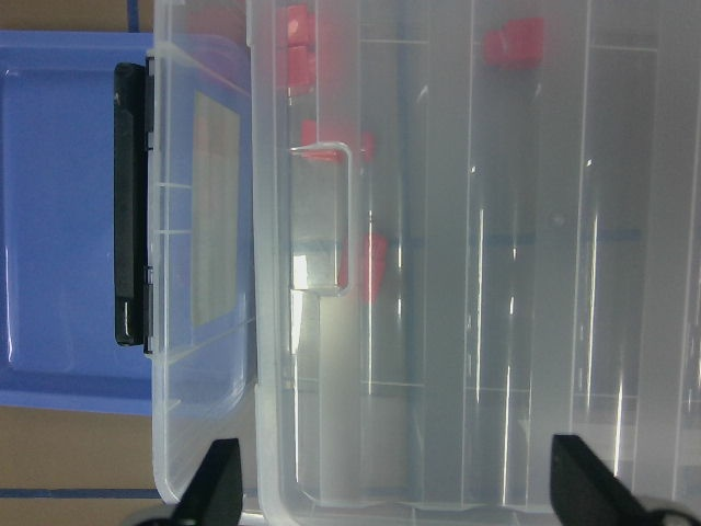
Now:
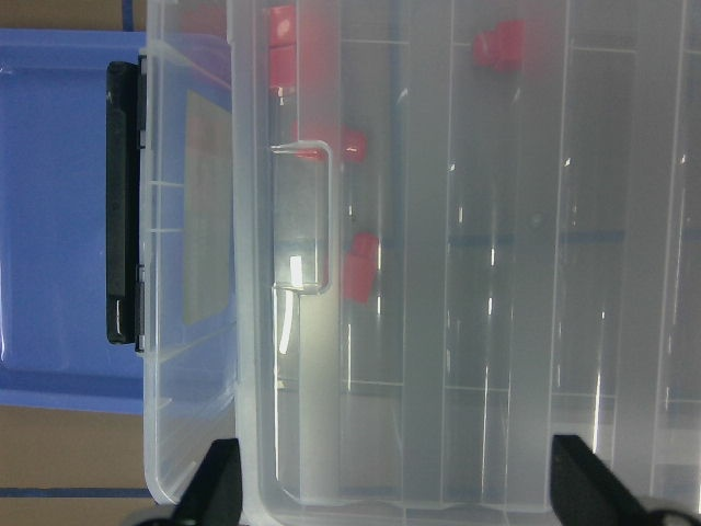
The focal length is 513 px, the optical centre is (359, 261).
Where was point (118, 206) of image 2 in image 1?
[126, 208]
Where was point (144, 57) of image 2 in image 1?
[151, 58]
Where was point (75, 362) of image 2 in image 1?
[81, 363]
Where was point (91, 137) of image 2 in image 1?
[97, 138]
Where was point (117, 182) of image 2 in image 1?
[125, 183]
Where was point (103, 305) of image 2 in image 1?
[111, 306]
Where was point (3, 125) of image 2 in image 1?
[9, 127]
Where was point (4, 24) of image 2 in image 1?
[10, 26]
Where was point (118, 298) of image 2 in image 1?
[127, 300]
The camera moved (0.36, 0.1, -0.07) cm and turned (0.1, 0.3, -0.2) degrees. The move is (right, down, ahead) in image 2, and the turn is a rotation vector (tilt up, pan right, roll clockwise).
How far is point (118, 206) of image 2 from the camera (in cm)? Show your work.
In image 1: (126, 208)
Lens distortion: small
Corrected for the turn = (126, 208) rotated by (-0.1, -0.3, 0.2) degrees = (123, 208)
Shift in x = 123 − 118 = 5 px, too small to triangulate
Estimated depth ≈ 31.9 cm
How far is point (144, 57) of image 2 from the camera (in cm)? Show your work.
In image 1: (151, 58)
Lens distortion: small
Corrected for the turn = (151, 58) rotated by (-0.1, -0.3, 0.2) degrees = (149, 58)
Shift in x = 149 − 144 = 5 px, too small to triangulate
Estimated depth ≈ 29.8 cm
